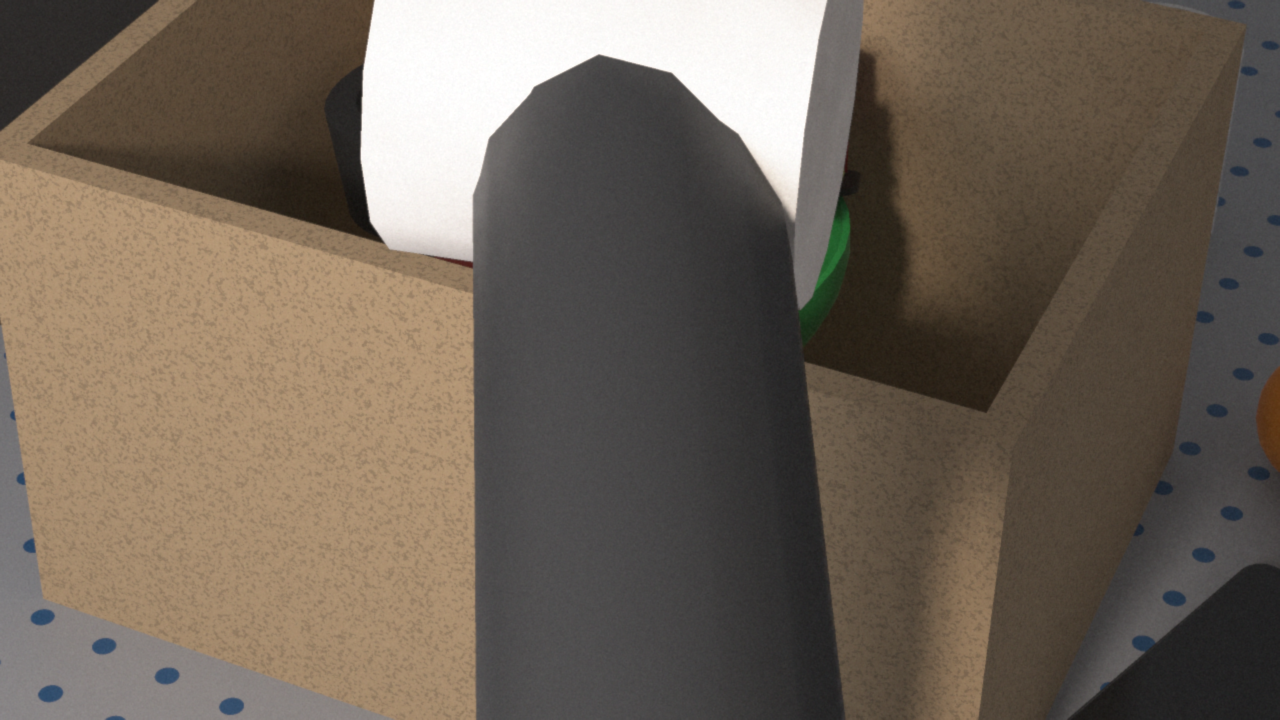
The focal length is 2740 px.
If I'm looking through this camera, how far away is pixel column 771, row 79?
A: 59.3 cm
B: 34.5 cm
A
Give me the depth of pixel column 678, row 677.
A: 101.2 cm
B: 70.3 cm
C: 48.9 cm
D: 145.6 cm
C
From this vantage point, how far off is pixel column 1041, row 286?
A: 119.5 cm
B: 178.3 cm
A
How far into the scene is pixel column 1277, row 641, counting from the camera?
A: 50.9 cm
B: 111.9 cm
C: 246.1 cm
B
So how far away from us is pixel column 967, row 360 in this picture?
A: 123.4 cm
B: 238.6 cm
A
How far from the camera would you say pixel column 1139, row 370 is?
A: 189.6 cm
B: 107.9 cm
B
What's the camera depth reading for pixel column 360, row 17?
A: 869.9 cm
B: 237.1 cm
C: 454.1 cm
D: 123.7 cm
D
